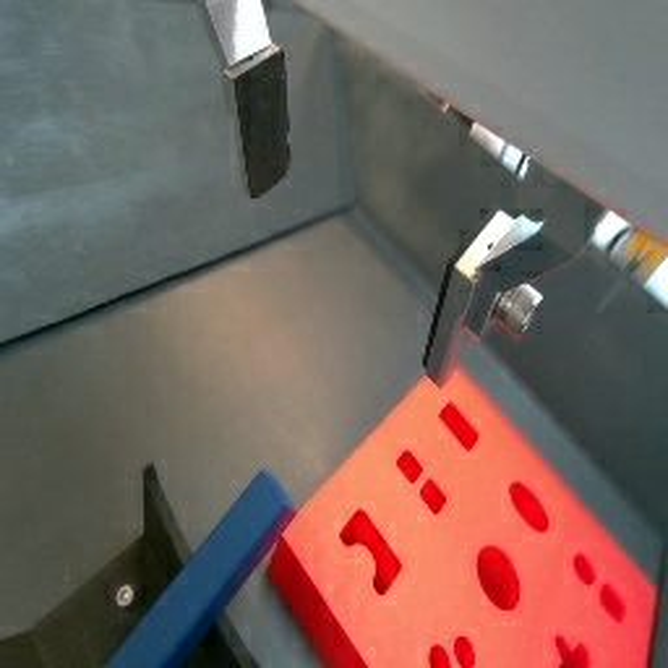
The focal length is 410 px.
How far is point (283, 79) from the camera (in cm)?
14.4
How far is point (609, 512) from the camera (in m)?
0.443
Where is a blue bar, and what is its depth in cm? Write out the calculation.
Location: (178, 622)
Edges: (184, 567), (228, 602)
Apparent size = √((228 − 184)² + (602 − 567)²) = 56 px
Real size ≈ 2.8 cm
Distance from the camera = focal length × real size / apparent size = 410 × 2.8 / 56 = 20.5 cm
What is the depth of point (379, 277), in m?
0.536
